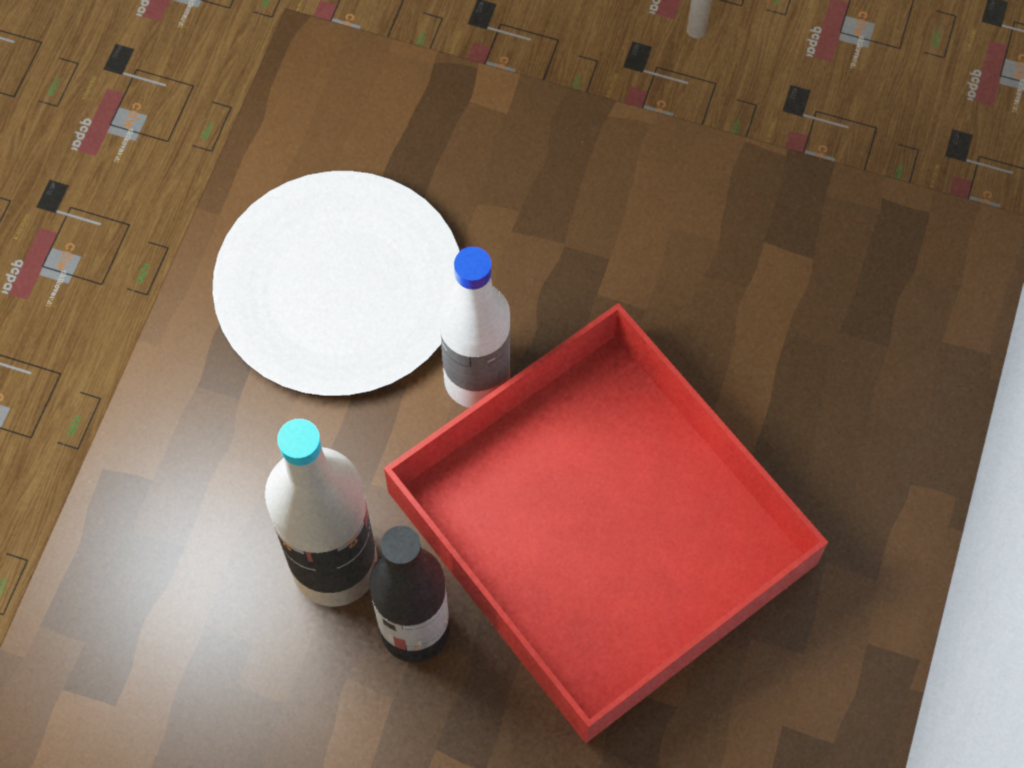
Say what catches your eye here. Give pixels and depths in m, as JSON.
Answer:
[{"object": "bin", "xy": [603, 519], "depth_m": 1.634}, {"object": "bottle", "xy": [474, 330], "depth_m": 1.539}]

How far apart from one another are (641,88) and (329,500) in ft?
4.362

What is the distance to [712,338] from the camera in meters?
1.707

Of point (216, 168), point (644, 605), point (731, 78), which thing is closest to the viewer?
point (644, 605)

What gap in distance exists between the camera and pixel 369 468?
1656mm

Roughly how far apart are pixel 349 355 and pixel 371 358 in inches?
0.84

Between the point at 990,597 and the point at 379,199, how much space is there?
69.0cm

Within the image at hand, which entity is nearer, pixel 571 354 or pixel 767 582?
pixel 767 582

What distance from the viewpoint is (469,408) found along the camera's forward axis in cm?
161.3

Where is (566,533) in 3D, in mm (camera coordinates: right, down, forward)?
(48, 132, 1629)

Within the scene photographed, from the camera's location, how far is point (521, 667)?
1584 millimetres

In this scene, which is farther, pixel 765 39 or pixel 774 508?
pixel 765 39

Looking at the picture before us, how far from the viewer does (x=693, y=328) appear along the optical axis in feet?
5.612

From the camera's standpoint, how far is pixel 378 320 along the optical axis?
170.9 centimetres

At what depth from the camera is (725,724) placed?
5.134 feet

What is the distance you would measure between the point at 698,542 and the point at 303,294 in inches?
16.99

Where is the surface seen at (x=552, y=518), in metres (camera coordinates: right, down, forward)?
(0.036, 0.119, 1.634)

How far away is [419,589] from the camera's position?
4.717 feet
